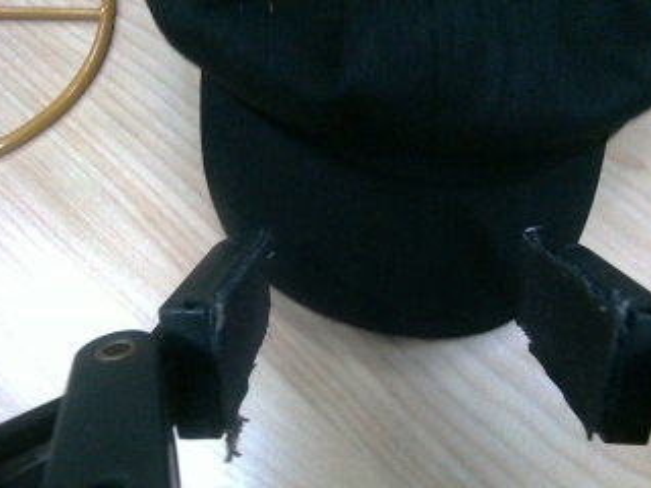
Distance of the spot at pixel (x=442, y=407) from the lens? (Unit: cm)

16.7 cm

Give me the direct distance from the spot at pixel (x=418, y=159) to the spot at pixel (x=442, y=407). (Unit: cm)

9.5 cm

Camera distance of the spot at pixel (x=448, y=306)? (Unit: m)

0.157 m

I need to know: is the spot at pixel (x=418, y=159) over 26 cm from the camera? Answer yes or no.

no

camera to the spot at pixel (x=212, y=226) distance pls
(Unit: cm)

18.4 cm

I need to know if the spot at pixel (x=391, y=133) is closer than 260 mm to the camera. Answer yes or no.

yes

